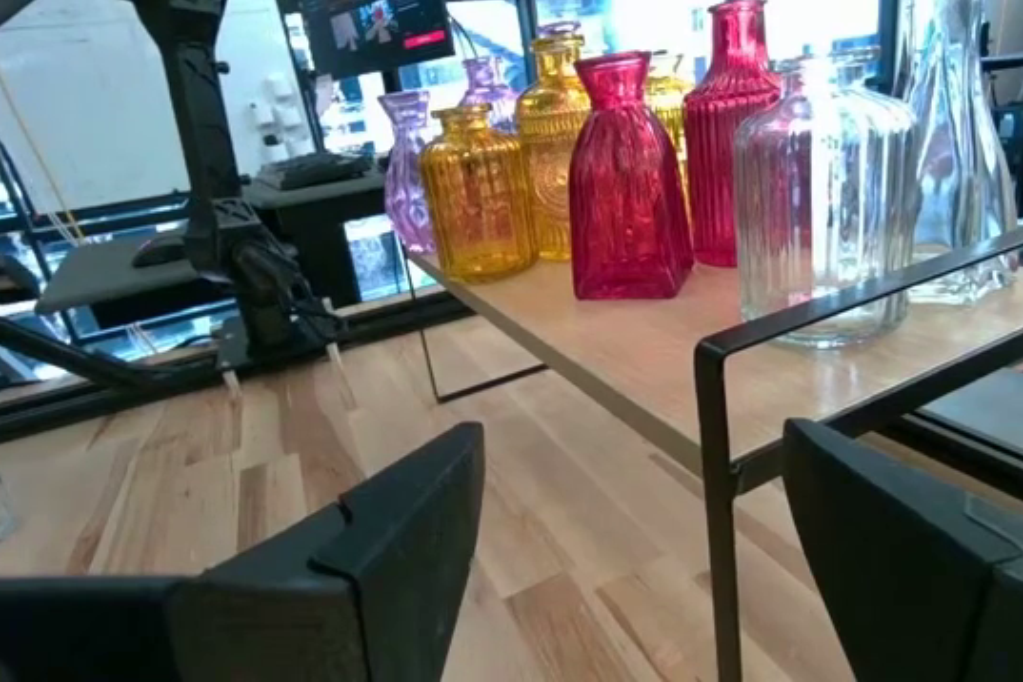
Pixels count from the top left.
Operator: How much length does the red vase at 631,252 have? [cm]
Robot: 11.0 centimeters
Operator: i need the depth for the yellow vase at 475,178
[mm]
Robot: 345 millimeters
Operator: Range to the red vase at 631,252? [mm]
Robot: 294 millimeters
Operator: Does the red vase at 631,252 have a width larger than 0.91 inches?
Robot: Yes
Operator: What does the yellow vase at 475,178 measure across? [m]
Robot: 0.057 meters
